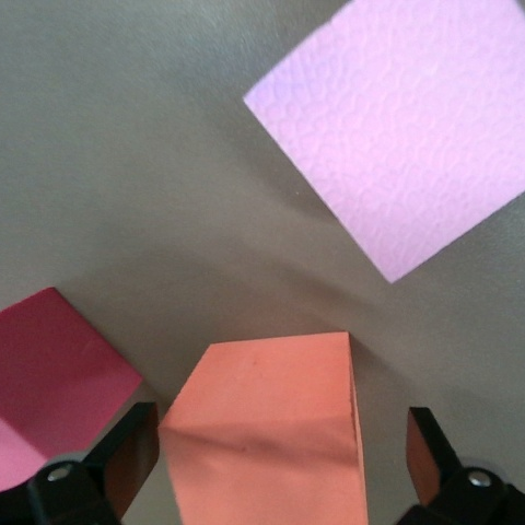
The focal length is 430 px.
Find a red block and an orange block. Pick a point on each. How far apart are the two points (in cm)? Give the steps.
Red block: at (37, 361), depth ~ 16.1 cm
Orange block: at (267, 427), depth ~ 12.9 cm
Gap in the image plane ~ 9.2 cm
Depth gap = 16.1 - 12.9 = 3.2 cm
Straight-line distance = sqrt(gap in the image plane**2 + depth gap**2) = sqrt(9.2**2 + 3.2**2) = 9.7 cm
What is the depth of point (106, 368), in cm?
18.4
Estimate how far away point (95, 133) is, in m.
0.17
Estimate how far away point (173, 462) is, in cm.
13.6
